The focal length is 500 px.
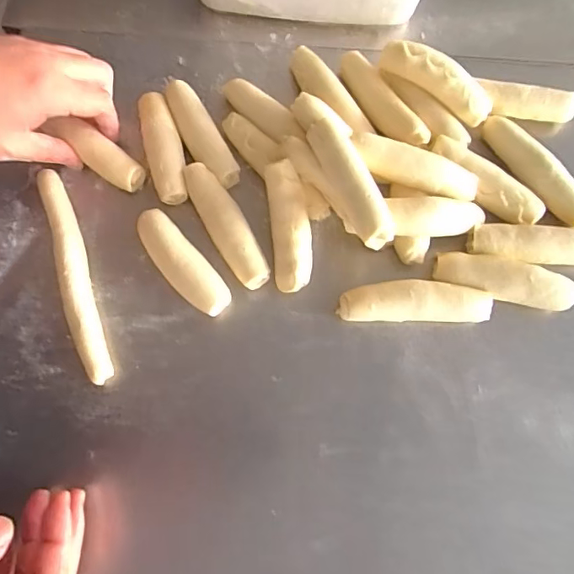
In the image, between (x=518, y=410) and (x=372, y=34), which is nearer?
(x=518, y=410)

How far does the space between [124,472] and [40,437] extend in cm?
6.8

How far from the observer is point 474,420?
0.379 meters

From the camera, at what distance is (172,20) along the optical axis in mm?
464

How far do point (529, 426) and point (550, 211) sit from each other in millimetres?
166

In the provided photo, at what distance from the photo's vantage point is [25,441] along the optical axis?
36.0 centimetres

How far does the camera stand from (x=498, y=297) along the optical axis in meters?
0.387

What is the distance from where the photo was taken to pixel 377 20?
1.495ft

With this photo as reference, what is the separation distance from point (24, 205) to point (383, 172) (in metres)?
0.300

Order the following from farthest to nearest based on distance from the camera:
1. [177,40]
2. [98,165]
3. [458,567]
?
1. [177,40]
2. [98,165]
3. [458,567]

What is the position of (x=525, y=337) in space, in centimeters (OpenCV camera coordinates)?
(17.9, 3.7, 39.4)

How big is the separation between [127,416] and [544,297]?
1.050 ft

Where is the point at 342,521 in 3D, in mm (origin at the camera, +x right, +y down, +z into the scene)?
(37, 161, 359)

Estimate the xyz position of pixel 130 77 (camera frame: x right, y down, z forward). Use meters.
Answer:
(-0.145, -0.195, 0.440)

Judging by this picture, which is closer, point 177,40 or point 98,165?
point 98,165

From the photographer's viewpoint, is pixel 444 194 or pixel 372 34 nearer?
pixel 444 194

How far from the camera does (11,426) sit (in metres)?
0.363

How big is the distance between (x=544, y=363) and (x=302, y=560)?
226 mm

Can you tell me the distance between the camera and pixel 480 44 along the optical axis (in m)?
0.475

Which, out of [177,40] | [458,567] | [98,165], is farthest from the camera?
[177,40]

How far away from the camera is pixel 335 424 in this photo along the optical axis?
373 mm

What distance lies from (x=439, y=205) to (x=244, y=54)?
235 mm

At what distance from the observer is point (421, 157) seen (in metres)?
0.377
